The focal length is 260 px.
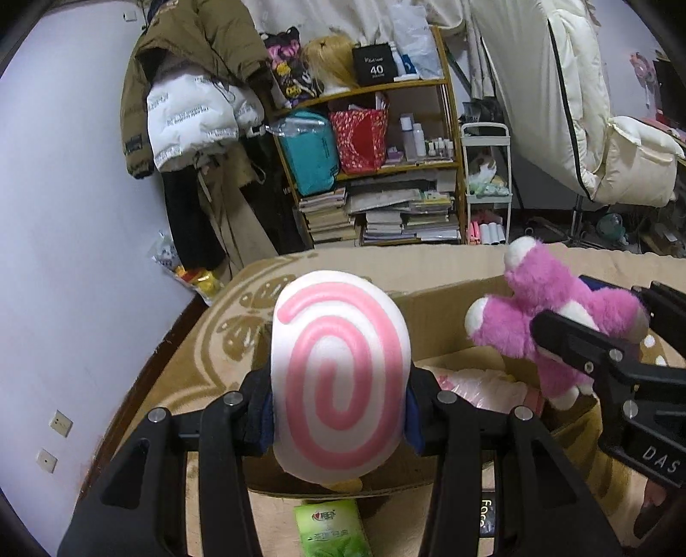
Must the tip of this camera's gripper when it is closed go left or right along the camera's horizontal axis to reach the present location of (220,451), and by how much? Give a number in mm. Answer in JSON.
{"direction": "left", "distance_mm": 30}

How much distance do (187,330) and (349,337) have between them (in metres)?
1.323

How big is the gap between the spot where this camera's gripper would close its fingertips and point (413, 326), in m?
0.128

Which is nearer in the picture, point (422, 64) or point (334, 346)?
point (334, 346)

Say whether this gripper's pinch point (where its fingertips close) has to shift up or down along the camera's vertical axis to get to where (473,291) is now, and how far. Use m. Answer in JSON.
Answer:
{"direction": "up", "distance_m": 0.024}

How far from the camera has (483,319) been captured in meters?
0.117

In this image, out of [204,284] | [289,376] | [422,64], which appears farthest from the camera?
[204,284]

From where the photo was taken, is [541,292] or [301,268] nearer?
[541,292]

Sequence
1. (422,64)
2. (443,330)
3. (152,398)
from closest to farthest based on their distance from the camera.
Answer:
(443,330)
(152,398)
(422,64)

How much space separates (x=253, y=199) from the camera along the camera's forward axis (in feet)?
3.454

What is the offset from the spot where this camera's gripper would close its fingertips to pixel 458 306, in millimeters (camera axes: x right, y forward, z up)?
(109, 95, 10)

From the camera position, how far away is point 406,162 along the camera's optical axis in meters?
0.948

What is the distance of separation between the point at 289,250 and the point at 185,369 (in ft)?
2.988

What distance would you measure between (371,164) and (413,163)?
16.5cm

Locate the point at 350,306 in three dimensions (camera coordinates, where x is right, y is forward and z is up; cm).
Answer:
(0.4, 9.0, -0.9)

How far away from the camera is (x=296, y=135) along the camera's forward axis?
84.3cm

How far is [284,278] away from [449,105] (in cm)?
83.8

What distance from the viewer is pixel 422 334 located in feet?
0.817

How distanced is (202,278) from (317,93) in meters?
0.911

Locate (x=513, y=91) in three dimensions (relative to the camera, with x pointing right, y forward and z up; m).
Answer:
(0.577, 0.562, 0.623)

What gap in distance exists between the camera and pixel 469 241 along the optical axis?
103.9 centimetres

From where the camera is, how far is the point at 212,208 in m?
0.942

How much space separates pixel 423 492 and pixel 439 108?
1.261 m

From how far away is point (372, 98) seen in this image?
0.796m

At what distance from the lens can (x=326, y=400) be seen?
0.081 metres

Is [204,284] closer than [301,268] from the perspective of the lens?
No

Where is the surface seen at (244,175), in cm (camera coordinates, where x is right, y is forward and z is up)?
(-39.0, 98.2, 42.9)
